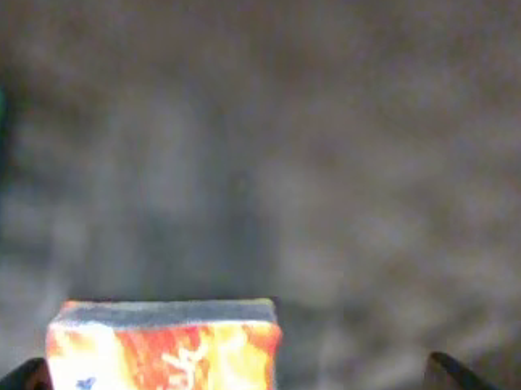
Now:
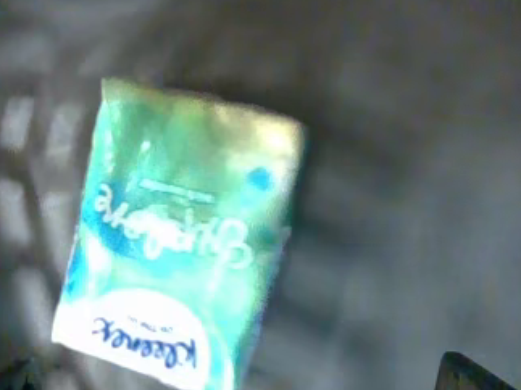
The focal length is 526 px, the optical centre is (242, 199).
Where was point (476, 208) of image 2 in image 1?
[152, 151]
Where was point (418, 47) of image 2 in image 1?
[94, 23]
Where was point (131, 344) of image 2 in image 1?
out of view
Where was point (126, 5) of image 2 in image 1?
out of view
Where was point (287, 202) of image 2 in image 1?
out of view
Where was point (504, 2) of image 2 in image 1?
out of view
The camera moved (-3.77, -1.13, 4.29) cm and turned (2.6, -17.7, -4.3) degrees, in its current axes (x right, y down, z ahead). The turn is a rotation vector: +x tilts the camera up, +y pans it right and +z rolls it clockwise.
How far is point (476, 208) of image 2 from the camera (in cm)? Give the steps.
Same point in image 1: (152, 151)
Lens distortion: small
With the camera's turn undone = (152, 151) rotated by (-2.6, 17.7, 4.3) degrees = (319, 175)
Disparity in x = 319 - 476 = -157 px
Pixels from centre = 319 - 242 = 77 px
Depth = (focal length · move right - pixels from centre · move ahead) / disparity = (526 · (-3.77) - 77 · 4.29) / (-157) = (-1983.02 - 330.33) / (-157) = -2313.35 / (-157) = 14.7 cm
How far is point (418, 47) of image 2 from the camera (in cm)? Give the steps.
Same point in image 1: (94, 23)
Lens distortion: small
With the camera's turn undone = (94, 23) rotated by (-2.6, 17.7, 4.3) degrees = (273, 51)
Disparity in x = 273 - 418 = -145 px
Pixels from centre = 273 - 242 = 31 px
Depth = (focal length · move right - pixels from centre · move ahead) / disparity = (526 · (-3.77) - 31 · 4.29) / (-145) = (-1983.02 - 132.99) / (-145) = -2116.01 / (-145) = 14.6 cm
